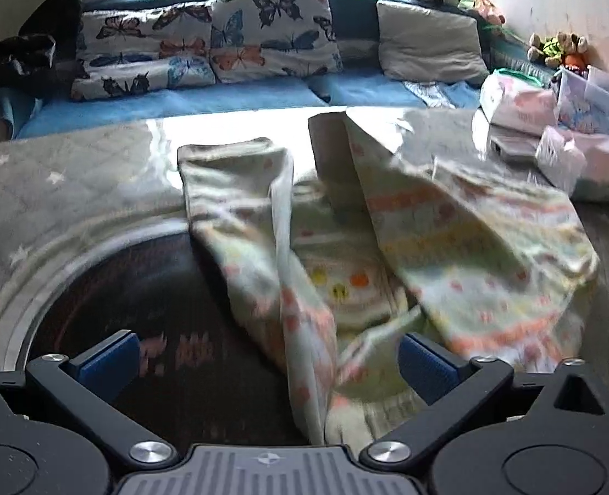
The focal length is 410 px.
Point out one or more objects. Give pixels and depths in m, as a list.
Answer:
- dark turntable (157, 322): 0.242 m

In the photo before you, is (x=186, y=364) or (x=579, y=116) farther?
(x=579, y=116)

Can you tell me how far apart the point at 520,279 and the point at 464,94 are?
1.58m

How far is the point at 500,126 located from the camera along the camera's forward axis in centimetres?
53.8

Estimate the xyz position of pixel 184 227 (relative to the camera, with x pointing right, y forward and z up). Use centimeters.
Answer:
(-9.3, 31.1, 1.6)

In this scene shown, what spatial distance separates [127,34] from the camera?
1.43 m

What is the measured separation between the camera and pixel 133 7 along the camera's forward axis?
147.3cm

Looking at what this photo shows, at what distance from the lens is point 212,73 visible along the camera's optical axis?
152.7cm

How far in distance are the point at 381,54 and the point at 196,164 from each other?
1.74 m

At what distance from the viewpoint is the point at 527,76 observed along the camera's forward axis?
1.72 meters

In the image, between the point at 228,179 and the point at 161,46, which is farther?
the point at 161,46

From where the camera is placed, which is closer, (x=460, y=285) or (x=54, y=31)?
(x=460, y=285)

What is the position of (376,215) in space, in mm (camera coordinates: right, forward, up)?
(53, 295, 23)

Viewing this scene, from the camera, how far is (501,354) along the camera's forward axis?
0.21m

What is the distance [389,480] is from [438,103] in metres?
1.68

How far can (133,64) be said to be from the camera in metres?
1.43

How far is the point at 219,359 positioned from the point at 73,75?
1.65 metres

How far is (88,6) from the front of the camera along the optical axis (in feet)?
4.65
